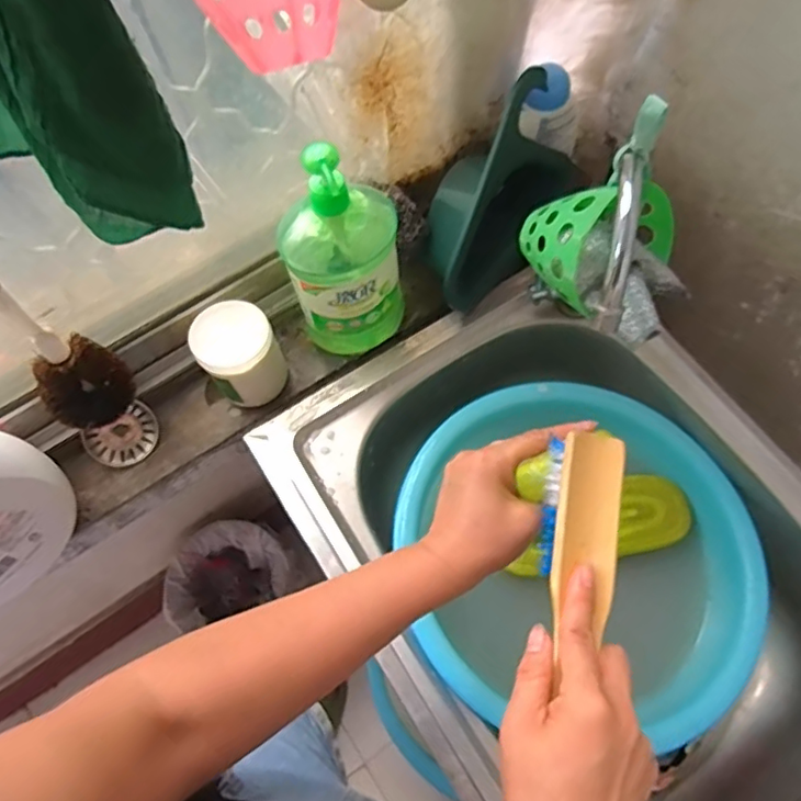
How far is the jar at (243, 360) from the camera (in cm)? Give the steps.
Endpoints: (214, 304), (264, 405)
True size ≈ 12.3 cm
Apparent size = √((264 − 214)² + (405 − 304)²) = 113 px
Focal length ≈ 640 px
Depth = focal length × true size / apparent size = 640 × 12.3 / 113 = 69.7 cm
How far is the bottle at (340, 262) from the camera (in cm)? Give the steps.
Endpoints: (329, 142), (347, 357)
True size ≈ 21.6 cm
Apparent size = √((347 − 329)² + (357 − 142)²) = 216 px
Depth = focal length × true size / apparent size = 640 × 21.6 / 216 = 64.0 cm
